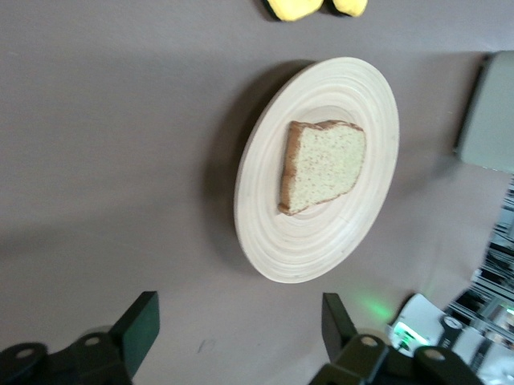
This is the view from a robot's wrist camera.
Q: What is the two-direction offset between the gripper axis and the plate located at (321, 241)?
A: The sideways and vertical offset from the gripper's axis to the plate located at (321, 241) is 10.3cm to the right and 3.3cm down.
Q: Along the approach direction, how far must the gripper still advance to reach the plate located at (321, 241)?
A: Depth-wise, along the approach, the plate located at (321, 241) lies in front of the fingers by 30.1cm.
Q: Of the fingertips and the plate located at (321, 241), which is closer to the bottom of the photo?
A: The fingertips are closer to the bottom edge than the plate located at (321, 241).
